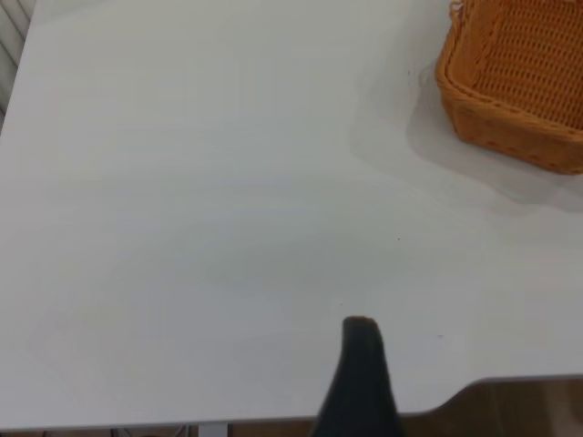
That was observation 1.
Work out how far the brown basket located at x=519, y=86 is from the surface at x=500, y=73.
2.6 cm
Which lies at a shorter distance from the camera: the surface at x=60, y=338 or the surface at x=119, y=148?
the surface at x=60, y=338
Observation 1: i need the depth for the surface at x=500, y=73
60.5 cm
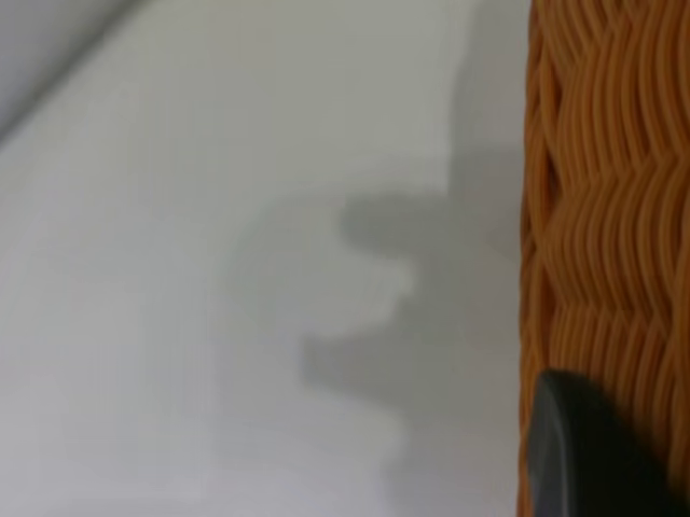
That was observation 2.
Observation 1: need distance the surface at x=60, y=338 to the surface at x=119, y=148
19.9 cm
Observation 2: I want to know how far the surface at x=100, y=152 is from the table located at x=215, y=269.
8.8 cm
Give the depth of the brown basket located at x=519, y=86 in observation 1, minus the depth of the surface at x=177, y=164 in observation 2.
25.0 cm
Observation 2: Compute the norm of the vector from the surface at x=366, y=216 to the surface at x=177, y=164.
10.3 cm
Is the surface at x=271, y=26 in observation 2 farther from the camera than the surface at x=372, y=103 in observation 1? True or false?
false
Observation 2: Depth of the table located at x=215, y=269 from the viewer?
34.4 cm
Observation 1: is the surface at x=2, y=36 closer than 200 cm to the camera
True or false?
true
